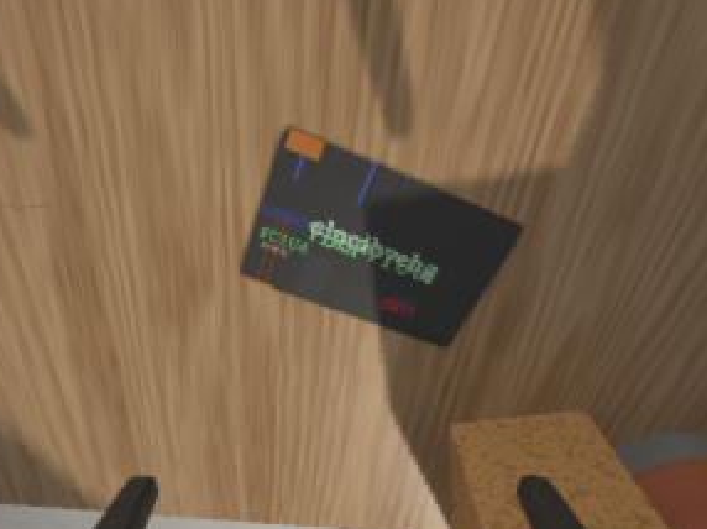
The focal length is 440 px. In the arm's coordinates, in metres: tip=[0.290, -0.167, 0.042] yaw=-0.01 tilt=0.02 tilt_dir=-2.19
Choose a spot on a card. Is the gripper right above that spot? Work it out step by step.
Card: pixel (374, 241)
Going straight down, the gripper lands at: (335, 356)
Offset right in the image ≈ 0.014 m
Offset up in the image ≈ 0.049 m
Image right, in the arm's axes = (cos(yaw), sin(yaw)) = (cos(-0.01), sin(-0.01)) = (1.000, -0.010)
Image up, in the arm's axes = (-sin(yaw), cos(yaw)) = (0.010, 1.000)
Move = offset right * image right + offset up * image up = 0.014 * (1.000, -0.010) + 0.049 * (0.010, 1.000) = (0.014, 0.049) m
Goal = tip + move = (0.290, -0.167) + (0.014, 0.049) = (0.304, -0.118) m
Length of the move = sqrt(0.014^2 + 0.049^2) = 0.051 m
Lined up (within 0.02 m)? 0.051 >= 0.02, so no
